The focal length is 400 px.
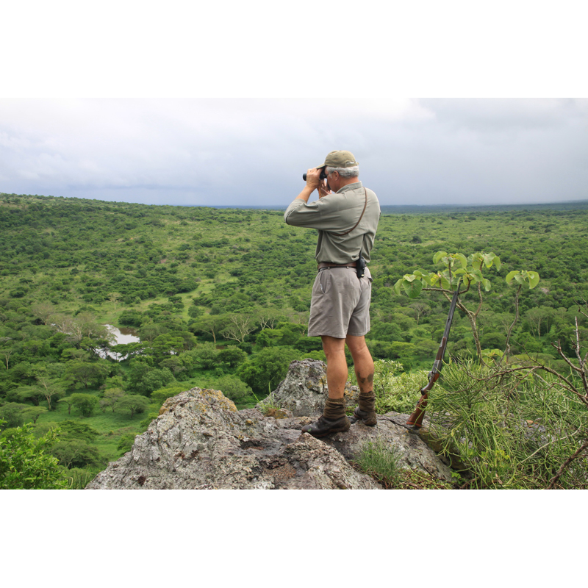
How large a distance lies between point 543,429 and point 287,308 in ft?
172

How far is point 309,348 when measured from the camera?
4034cm

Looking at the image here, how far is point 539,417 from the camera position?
9.52 feet

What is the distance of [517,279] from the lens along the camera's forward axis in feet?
9.80

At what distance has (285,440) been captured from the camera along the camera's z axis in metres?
3.27

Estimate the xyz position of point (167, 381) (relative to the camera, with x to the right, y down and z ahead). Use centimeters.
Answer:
(-1169, 808, 3697)

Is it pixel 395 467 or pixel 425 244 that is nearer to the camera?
pixel 395 467

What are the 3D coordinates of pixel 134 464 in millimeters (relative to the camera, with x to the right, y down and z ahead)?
(-1159, 1239, 2902)

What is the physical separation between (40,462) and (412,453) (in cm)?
291

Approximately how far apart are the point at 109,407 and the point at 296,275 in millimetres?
42297

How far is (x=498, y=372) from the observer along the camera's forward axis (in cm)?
264

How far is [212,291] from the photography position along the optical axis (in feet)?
225

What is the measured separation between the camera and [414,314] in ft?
168

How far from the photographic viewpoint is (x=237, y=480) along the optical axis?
2500 millimetres

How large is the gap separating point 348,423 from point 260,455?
72cm

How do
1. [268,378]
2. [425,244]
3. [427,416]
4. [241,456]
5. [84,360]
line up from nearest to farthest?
[241,456] < [427,416] < [268,378] < [84,360] < [425,244]

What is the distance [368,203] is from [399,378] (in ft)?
8.17

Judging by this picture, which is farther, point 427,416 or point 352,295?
point 427,416

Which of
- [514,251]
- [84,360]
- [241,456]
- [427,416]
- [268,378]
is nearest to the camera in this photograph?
[241,456]

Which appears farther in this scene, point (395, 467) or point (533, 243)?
point (533, 243)

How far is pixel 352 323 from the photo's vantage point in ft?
9.78

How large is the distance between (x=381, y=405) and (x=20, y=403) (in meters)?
42.1

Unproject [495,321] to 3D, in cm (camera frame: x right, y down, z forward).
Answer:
(1979, 270, 3909)
